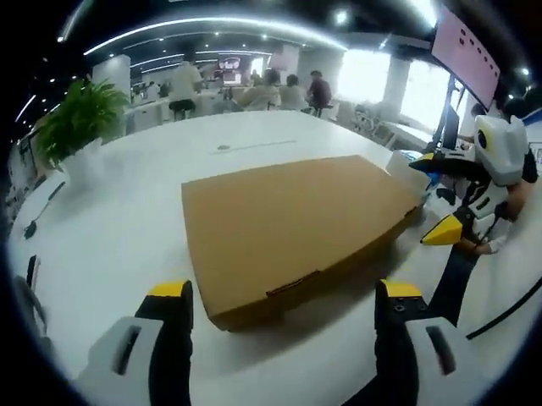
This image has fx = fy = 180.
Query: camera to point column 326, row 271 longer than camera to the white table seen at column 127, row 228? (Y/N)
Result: N
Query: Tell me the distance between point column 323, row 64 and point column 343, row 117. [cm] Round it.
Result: 155 cm
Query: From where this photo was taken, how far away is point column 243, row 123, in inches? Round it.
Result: 29 in
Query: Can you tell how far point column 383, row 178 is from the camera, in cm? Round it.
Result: 24 cm
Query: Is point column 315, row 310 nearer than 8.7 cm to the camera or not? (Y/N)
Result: N
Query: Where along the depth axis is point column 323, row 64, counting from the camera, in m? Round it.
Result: 3.29 m
